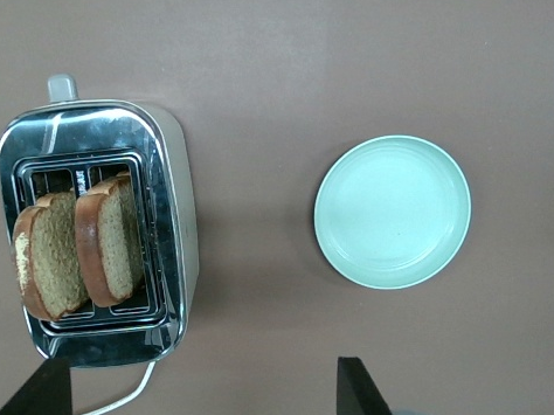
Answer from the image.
Q: I'm about to grab the plate seen at x=392, y=213. How wide is it?
A: 19.8 cm
Q: The plate seen at x=392, y=213 or the toaster: which one is nearer the camera?
A: the toaster
